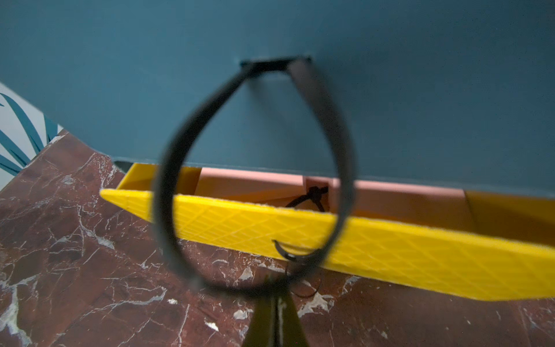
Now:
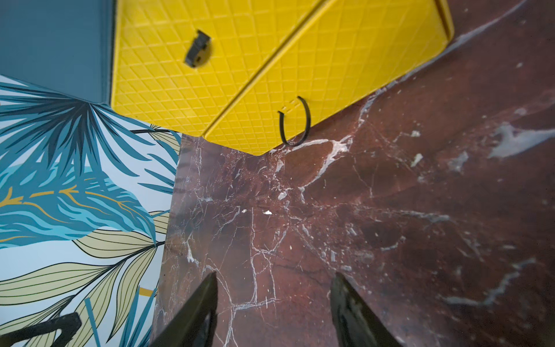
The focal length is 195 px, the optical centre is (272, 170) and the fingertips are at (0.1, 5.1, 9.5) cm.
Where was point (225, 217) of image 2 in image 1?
[132, 291]
